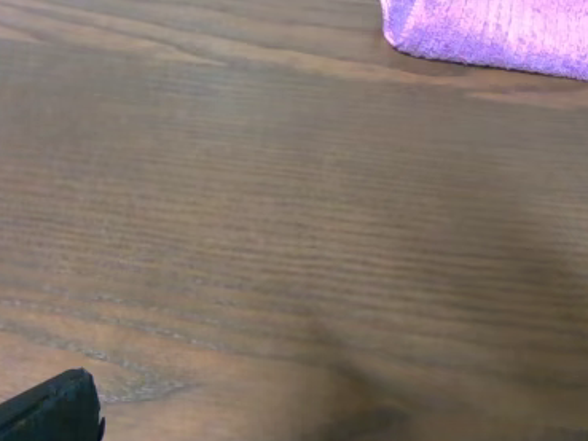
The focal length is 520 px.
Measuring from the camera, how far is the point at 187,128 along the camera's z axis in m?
0.272

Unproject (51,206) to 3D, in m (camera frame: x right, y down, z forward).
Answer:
(-0.109, -0.006, 0.245)

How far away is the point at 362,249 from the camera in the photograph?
0.230 m

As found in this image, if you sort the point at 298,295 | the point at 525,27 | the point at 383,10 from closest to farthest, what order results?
the point at 298,295 → the point at 525,27 → the point at 383,10

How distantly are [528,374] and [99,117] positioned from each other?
0.779 feet

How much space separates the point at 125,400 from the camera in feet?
0.641

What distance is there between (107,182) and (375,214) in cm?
12.7

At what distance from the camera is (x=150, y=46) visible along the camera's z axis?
30.7 cm

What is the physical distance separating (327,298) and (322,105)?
11.4 centimetres

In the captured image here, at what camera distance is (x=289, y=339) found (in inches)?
8.15

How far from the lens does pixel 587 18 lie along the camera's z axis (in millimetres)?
274

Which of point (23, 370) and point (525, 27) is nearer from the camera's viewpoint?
point (23, 370)

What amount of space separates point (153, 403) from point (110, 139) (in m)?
0.136

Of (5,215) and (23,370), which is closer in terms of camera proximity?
(23,370)

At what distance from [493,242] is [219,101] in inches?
6.28

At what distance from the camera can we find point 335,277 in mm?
222

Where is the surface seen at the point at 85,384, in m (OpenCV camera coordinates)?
(-0.037, 0.029, 0.096)

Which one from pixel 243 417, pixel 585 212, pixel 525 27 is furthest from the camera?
pixel 525 27

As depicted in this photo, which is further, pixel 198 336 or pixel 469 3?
pixel 469 3

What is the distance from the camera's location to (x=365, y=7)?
0.330 meters

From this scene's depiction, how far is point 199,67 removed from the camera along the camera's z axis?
29.7 centimetres

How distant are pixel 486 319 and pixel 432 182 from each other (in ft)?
0.243

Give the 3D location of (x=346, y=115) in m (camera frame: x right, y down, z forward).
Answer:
(0.029, -0.056, 0.277)
